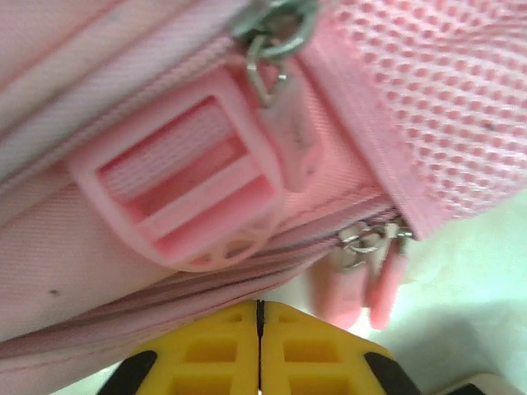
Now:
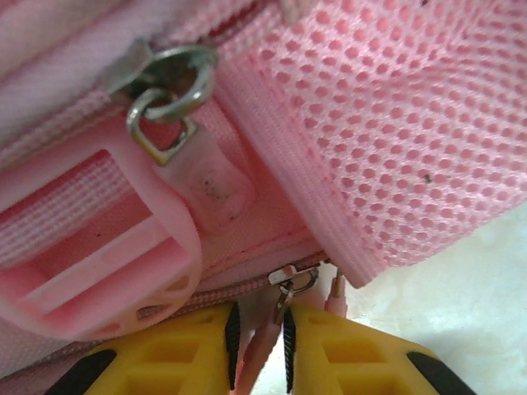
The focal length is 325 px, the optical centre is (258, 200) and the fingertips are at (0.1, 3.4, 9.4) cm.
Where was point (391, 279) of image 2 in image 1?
[444, 243]
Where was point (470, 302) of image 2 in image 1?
[521, 272]
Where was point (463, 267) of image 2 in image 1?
[514, 236]
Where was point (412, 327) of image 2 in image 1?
[463, 294]
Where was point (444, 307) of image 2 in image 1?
[495, 276]
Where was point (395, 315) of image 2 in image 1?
[446, 282]
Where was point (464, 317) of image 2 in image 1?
[516, 287]
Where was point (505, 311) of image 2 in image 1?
out of view
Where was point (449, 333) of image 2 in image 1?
[499, 303]
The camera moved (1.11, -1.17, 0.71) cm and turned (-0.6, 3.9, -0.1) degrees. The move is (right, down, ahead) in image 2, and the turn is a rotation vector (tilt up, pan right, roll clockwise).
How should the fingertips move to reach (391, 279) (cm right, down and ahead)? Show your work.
Match in image 1: (444, 243)
Lens distortion: small
Without the rotation = (444, 243) rotated by (0.6, -3.9, 0.1) degrees = (415, 238)
Parallax in y = 238 − 279 = -41 px
Pixels from centre = 238 − 200 = 38 px
Depth = (focal length × move down − pixels from centre × move ahead) ÷ parallax = (325 × (-1.17) − 38 × 0.71) ÷ (-41) = (-380.25 − 26.98) ÷ (-41) = -407.23 ÷ (-41) = 9.9 cm
Right of the camera = (x − centre x) × depth ÷ focal length = (391 − 258) × 9.9 ÷ 325 = 4.1 cm
Down from the camera = (y − centre y) × depth ÷ focal length = (279 − 200) × 9.9 ÷ 325 = 2.4 cm
Offset = (right, down, depth) − fingertips = (4.1, 2.4, 9.9) − (0.1, 3.4, 9.4) = (4.0, -1.0, 0.5) cm
Between the fingers? maybe
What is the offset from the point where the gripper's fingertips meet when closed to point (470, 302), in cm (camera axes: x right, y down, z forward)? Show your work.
Match in image 1: (521, 272)
Lens distortion: small
Without the rotation = (521, 272) rotated by (0.6, -3.9, 0.1) degrees = (486, 265)
Parallax in y = 265 − 302 = -37 px
Pixels from centre = 265 − 200 = 65 px
Depth = (focal length × move down − pixels from centre × move ahead) ÷ parallax = (325 × (-1.17) − 65 × 0.71) ÷ (-37) = (-380.25 − 46.15) ÷ (-37) = -426.4 ÷ (-37) = 11.5 cm
Right of the camera = (x − centre x) × depth ÷ focal length = (470 − 258) × 11.5 ÷ 325 = 7.5 cm
Down from the camera = (y − centre y) × depth ÷ focal length = (302 − 200) × 11.5 ÷ 325 = 3.6 cm
Offset = (right, down, depth) − fingertips = (7.5, 3.6, 11.5) − (0.1, 3.4, 9.4) = (7.4, 0.2, 2.1) cm
Between the fingers? no
